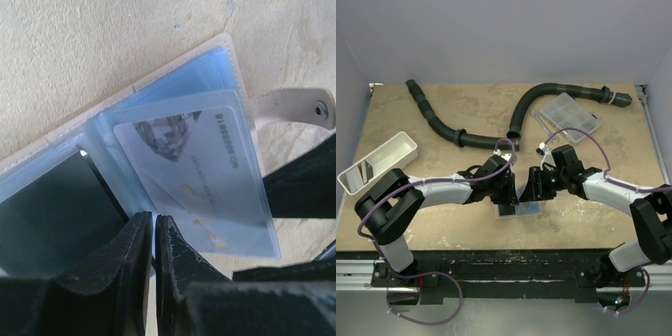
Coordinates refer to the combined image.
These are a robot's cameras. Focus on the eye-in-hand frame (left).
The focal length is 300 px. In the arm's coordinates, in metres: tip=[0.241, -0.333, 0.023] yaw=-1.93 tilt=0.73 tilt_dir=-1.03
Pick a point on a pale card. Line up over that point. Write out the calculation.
Pale card: pixel (197, 162)
Going straight down, the gripper lands at: (141, 209)
Error right in the picture ≈ 0.010 m
Error up in the picture ≈ 0.034 m
Picture right, in the arm's axes = (cos(yaw), sin(yaw)) = (cos(-1.93), sin(-1.93)) = (-0.352, -0.936)
Picture up, in the arm's axes = (-sin(yaw), cos(yaw)) = (0.936, -0.352)
Move = error right × picture right + error up × picture up = 0.010 × (-0.352, -0.936) + 0.034 × (0.936, -0.352) = (0.028, -0.021) m
Goal = tip + move = (0.241, -0.333) + (0.028, -0.021) = (0.269, -0.354) m
Length of the move = √(0.028² + (-0.021)²) = 0.035 m
Lined up before moving (within 0.02 m)? 0.035 ≥ 0.02, so no
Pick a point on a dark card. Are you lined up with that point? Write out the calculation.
Dark card: pixel (43, 210)
Going straight down, the gripper lands at: (141, 209)
Error right in the picture ≈ -0.049 m
Error up in the picture ≈ 0.013 m
Picture right, in the arm's axes = (cos(yaw), sin(yaw)) = (cos(-1.93), sin(-1.93)) = (-0.352, -0.936)
Picture up, in the arm's axes = (-sin(yaw), cos(yaw)) = (0.936, -0.352)
Move = error right × picture right + error up × picture up = -0.049 × (-0.352, -0.936) + 0.013 × (0.936, -0.352) = (0.029, 0.041) m
Goal = tip + move = (0.241, -0.333) + (0.029, 0.041) = (0.270, -0.292) m
Length of the move = √(0.029² + 0.041²) = 0.050 m
Lined up (within 0.02 m)? 0.050 ≥ 0.02, so no
